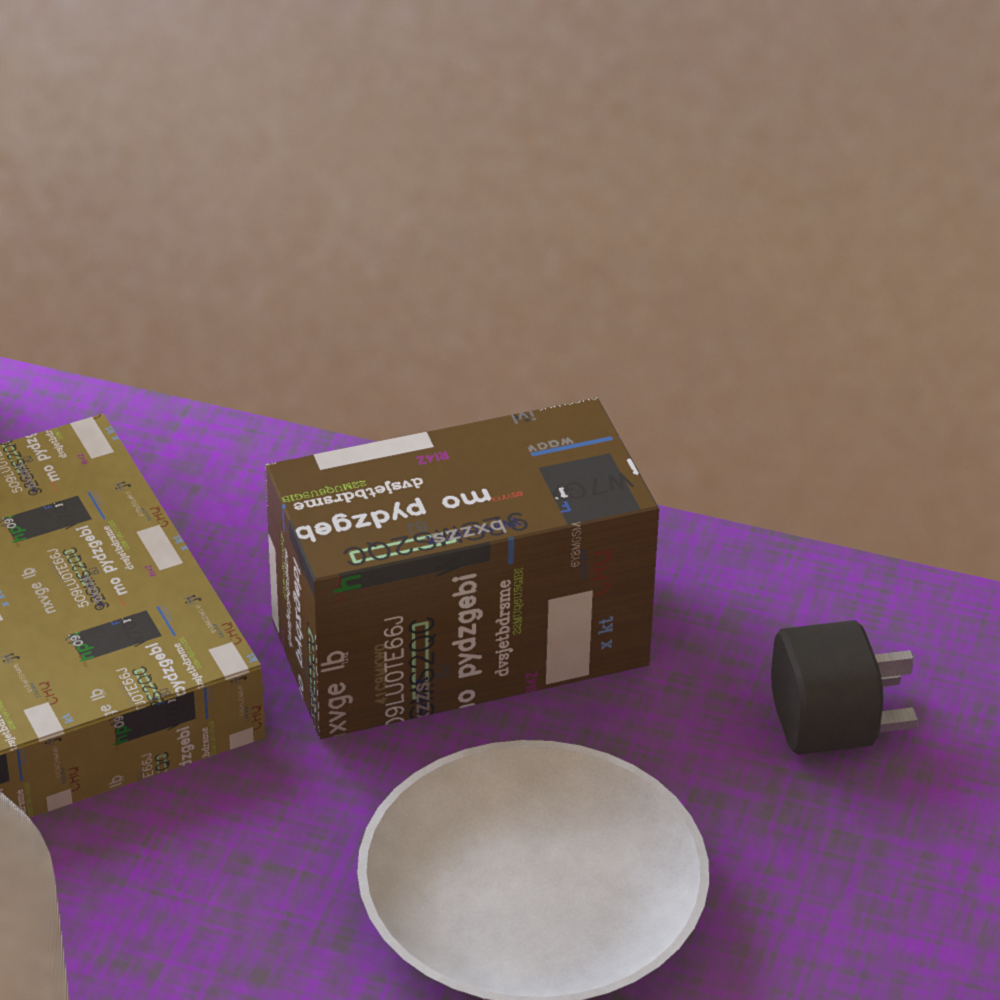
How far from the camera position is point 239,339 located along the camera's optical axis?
151.5 centimetres

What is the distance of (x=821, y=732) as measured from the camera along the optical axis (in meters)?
1.09

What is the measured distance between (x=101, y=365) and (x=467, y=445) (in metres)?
0.48

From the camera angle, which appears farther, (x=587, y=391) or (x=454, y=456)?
(x=587, y=391)

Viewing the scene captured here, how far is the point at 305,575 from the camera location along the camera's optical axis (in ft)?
3.53

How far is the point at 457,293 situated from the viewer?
145.3 centimetres

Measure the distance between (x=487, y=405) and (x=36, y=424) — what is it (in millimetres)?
307

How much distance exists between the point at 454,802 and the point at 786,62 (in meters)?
0.40

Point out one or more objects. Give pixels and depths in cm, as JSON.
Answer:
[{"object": "bowl", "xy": [533, 871], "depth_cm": 106.3}, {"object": "plug", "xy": [835, 687], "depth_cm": 108.7}]

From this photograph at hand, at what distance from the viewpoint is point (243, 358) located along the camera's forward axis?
1522mm

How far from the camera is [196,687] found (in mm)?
1083

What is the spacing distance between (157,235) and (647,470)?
0.26 meters

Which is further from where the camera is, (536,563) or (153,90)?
(153,90)

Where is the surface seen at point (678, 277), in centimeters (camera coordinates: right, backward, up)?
(8.0, -140.6, 10.0)

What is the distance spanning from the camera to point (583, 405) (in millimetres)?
1133

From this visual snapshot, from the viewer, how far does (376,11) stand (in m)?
1.36

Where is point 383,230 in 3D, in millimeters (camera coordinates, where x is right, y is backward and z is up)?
(-54, -1443, 125)

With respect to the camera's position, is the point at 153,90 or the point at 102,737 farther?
the point at 153,90
